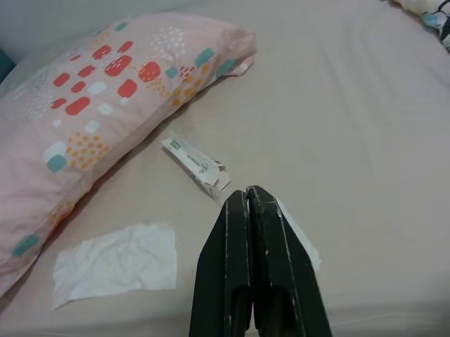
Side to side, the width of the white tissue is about 3.6 in.
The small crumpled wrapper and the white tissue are 7.3 in apart.
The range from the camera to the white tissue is 15.8 in.
